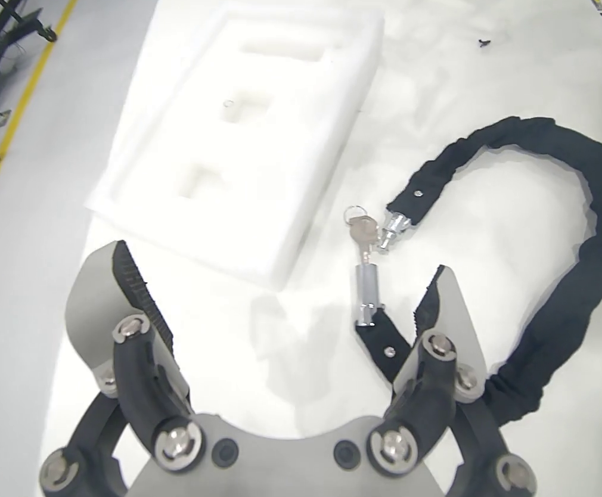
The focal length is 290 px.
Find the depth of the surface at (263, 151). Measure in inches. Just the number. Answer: 10.1
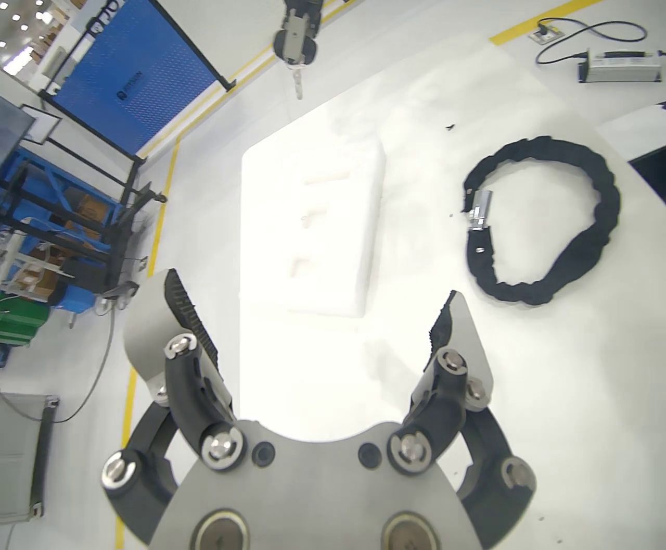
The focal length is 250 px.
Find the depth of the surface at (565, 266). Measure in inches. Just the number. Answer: 10.0
